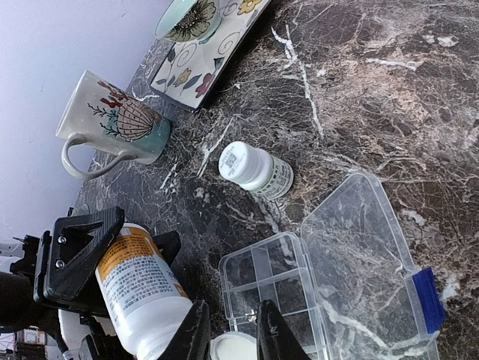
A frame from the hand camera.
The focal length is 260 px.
Operator: Treating the image as a 2D array with row 0 at the bottom, is the white labelled pill bottle at 147,301 in a lower-numbered row than the small white-capped bottle at 258,172? Return JSON.
Robot: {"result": "yes"}
Operator: To slip past the shell-patterned mug at 103,119 without contact, should the gripper travel along the right or left part of the frame? Return JSON.
Robot: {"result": "right"}
Operator: Once the picture is rotated 180 degrees, which would have the smaller top-origin y pixel value, the white labelled pill bottle at 147,301 or the shell-patterned mug at 103,119? Return JSON.
Robot: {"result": "the white labelled pill bottle"}
Operator: From which side of the photo should a sideways-moving cover start so that the small white-capped bottle at 258,172 stays visible longer than the white labelled pill bottle at 147,301, left or right? Return JSON.
Robot: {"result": "left"}
Operator: If a cord tied at the lens exactly reached the small white-capped bottle at 258,172, would it be too short for the shell-patterned mug at 103,119? Return JSON.
Robot: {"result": "yes"}
